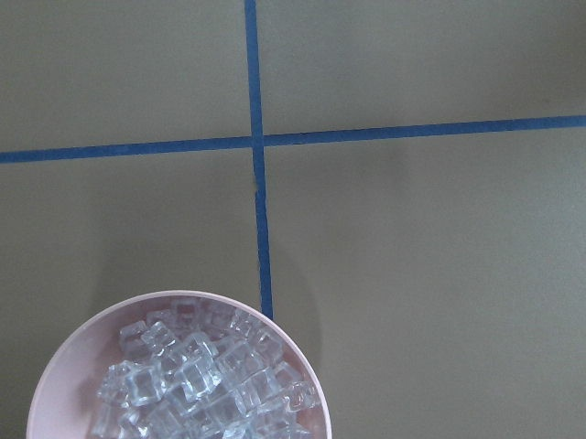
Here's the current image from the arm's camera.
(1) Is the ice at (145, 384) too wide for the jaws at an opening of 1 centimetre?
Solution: Yes
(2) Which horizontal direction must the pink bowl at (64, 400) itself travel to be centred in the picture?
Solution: Right
